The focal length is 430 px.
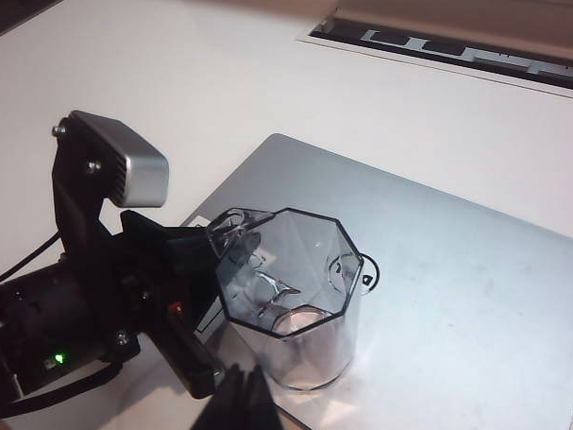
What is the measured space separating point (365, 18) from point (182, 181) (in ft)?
1.269

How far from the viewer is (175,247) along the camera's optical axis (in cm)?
24.6

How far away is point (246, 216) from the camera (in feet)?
0.848

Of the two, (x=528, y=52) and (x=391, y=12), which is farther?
(x=391, y=12)

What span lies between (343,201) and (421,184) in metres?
0.073

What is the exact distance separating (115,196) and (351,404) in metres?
0.198

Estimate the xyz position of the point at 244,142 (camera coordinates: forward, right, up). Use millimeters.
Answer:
(491, -48, 83)

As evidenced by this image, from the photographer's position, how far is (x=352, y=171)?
412 millimetres

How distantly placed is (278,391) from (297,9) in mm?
589

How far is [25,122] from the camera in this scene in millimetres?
573

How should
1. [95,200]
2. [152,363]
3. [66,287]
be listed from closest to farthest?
1. [95,200]
2. [66,287]
3. [152,363]

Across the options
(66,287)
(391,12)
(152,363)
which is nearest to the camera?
(66,287)

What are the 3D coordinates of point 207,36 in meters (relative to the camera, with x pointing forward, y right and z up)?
(0.661, -0.121, 0.273)

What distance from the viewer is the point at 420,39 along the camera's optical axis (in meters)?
0.585

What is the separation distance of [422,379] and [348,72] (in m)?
0.399

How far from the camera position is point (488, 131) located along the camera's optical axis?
452mm

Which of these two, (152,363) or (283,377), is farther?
(152,363)

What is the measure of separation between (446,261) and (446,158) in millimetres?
140

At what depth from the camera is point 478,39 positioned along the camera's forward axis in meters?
0.570

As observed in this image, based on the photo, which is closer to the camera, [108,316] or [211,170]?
[108,316]

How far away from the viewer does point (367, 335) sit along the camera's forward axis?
307mm

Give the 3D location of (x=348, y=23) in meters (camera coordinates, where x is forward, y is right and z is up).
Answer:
(0.637, 0.092, 0.283)

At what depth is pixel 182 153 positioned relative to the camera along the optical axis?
19.37 inches
